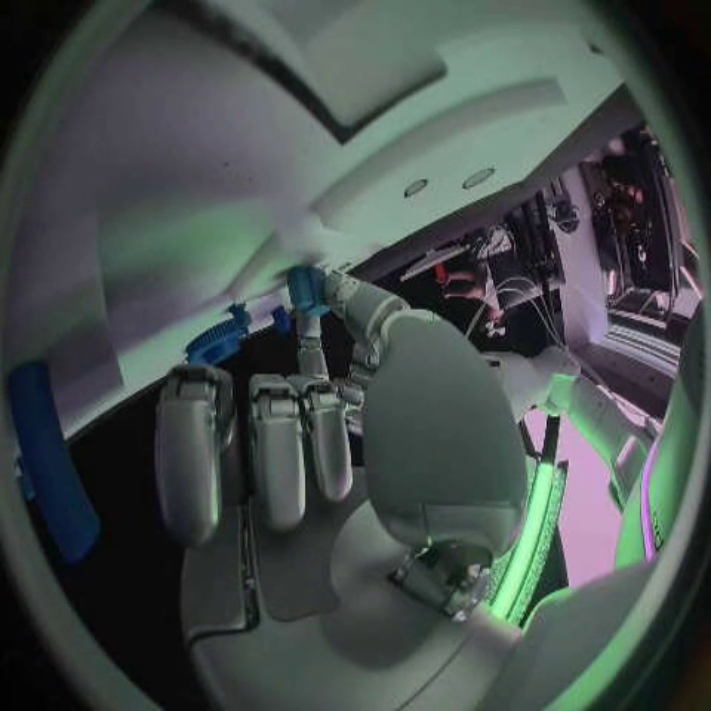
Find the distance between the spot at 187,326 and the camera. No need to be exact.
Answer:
11 centimetres
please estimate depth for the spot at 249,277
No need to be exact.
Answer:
9 centimetres
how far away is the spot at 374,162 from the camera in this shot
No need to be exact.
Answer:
6 centimetres
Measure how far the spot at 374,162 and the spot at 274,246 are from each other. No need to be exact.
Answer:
5 centimetres
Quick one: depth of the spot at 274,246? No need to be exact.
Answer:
8 centimetres
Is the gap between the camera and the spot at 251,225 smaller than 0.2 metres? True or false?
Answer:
True
